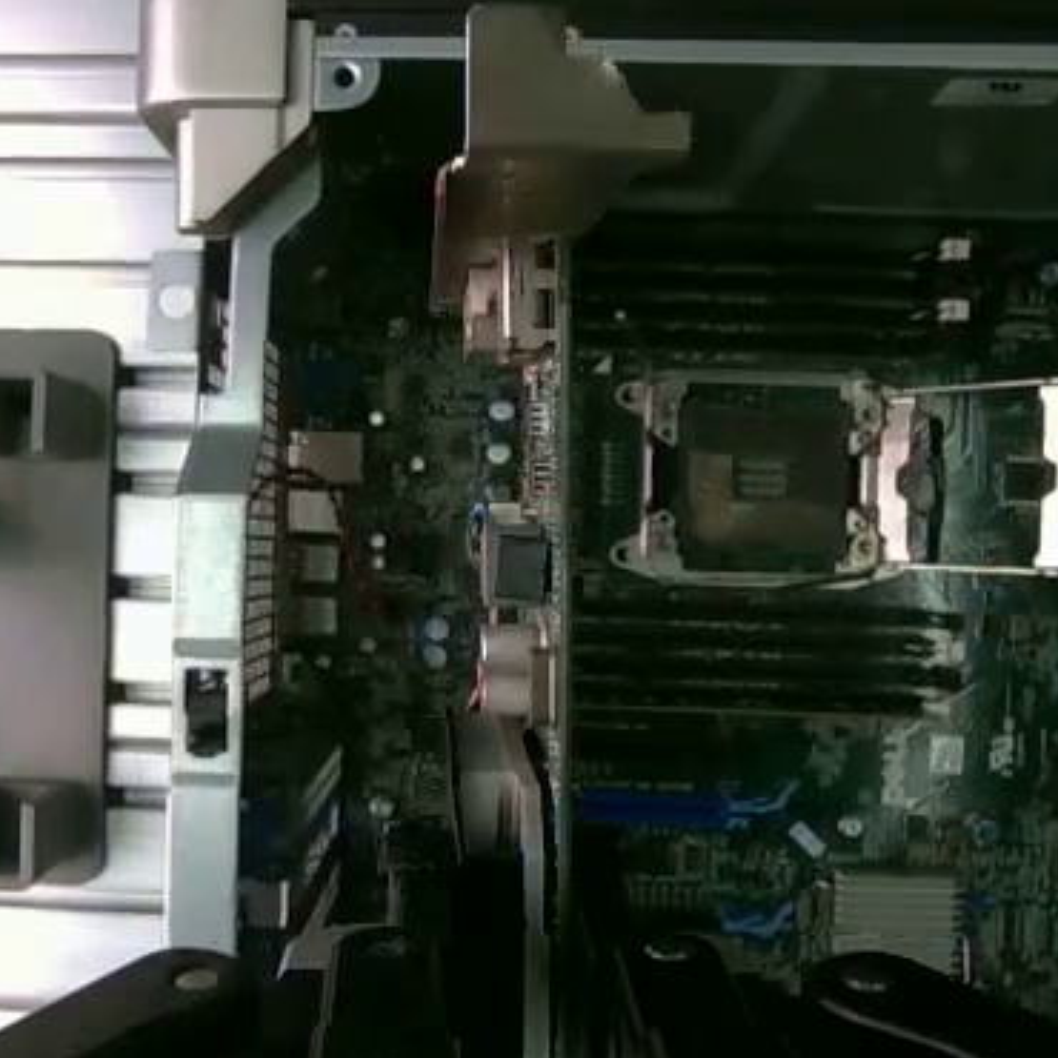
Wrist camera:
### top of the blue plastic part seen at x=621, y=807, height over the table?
1.9 centimetres

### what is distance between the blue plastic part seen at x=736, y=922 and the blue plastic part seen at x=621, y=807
5.6 centimetres

